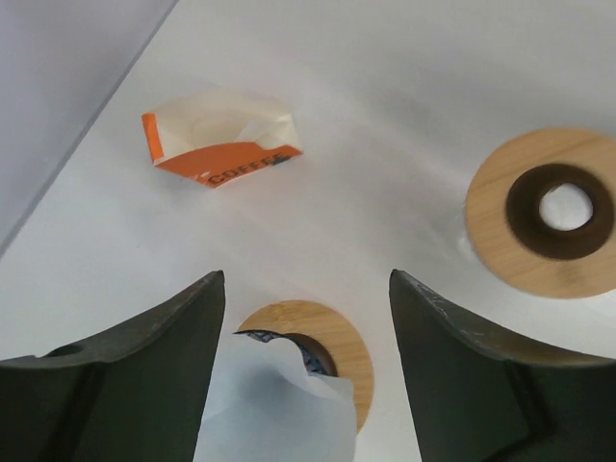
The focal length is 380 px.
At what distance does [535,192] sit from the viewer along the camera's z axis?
253 mm

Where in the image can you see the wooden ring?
(351, 346)

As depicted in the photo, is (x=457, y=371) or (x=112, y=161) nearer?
(x=457, y=371)

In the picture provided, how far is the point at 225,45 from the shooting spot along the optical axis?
19.87 inches

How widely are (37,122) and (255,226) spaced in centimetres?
32.0

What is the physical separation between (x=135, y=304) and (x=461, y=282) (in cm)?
39.8

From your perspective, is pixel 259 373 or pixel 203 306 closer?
pixel 203 306

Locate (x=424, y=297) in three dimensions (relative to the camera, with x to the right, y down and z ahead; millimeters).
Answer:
(34, 19, 112)

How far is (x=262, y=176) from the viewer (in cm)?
46.6

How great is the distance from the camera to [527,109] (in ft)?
1.320

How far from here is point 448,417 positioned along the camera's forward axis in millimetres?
90

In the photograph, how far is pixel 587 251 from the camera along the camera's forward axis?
0.244m

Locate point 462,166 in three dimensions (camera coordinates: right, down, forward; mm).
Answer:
(166, -75, 411)

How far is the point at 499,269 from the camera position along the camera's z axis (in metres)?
0.258

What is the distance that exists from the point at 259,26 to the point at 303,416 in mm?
484

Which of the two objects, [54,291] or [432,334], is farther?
[54,291]

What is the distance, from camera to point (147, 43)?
539 mm

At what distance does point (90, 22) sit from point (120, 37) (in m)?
0.044
